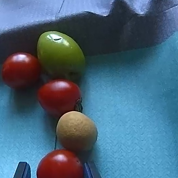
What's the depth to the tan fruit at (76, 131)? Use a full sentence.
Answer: From the viewpoint of this photo, the tan fruit at (76, 131) is 11.7 centimeters away.
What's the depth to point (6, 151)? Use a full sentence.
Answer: From the viewpoint of this photo, point (6, 151) is 13.5 centimeters away.
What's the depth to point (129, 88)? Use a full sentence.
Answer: From the viewpoint of this photo, point (129, 88) is 14.9 centimeters away.
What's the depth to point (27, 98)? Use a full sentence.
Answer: From the viewpoint of this photo, point (27, 98) is 15.8 centimeters away.
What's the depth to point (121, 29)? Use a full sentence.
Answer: From the viewpoint of this photo, point (121, 29) is 15.6 centimeters away.
